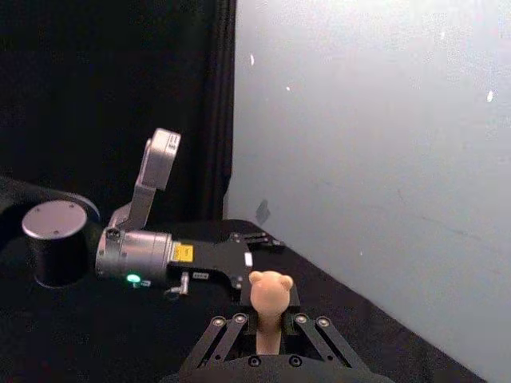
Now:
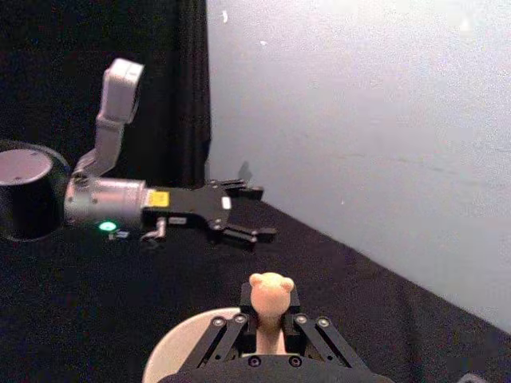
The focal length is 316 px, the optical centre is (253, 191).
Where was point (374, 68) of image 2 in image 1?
[396, 126]
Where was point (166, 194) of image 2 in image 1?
[191, 248]
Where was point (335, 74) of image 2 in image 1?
[357, 127]
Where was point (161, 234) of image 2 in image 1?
[185, 290]
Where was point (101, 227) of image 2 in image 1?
[128, 278]
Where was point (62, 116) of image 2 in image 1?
[92, 149]
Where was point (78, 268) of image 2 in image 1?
[99, 307]
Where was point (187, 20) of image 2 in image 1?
[215, 62]
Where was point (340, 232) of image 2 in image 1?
[357, 282]
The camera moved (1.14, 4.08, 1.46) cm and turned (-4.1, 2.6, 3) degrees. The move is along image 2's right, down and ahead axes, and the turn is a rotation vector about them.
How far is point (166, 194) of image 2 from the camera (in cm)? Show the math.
Match in image 1: (191, 248)
Lens distortion: small
With the camera's turn undone = (191, 248) rotated by (4.1, -2.6, -3) degrees = (179, 229)
Parallax in y = 229 - 194 = 35 px
Pixels from centre = 229 - 191 = 38 px
Depth = (focal length * move down - pixels from centre * move ahead) / parallax = (316 * 4.08 - 38 * 1.46) / 35 = (1289.28 - 55.48) / 35 = 1233.8 / 35 = 35.3 cm
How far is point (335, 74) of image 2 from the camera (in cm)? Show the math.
Match in image 1: (357, 127)
Lens distortion: small
With the camera's turn undone = (357, 127) rotated by (4.1, -2.6, -3) degrees = (339, 99)
Parallax in y = 99 - 74 = 25 px
Pixels from centre = 99 - 191 = -92 px
Depth = (focal length * move down - pixels from centre * move ahead) / parallax = (316 * 4.08 - (-92) * 1.46) / 25 = (1289.28 - (-134.32)) / 25 = 1423.6 / 25 = 56.9 cm
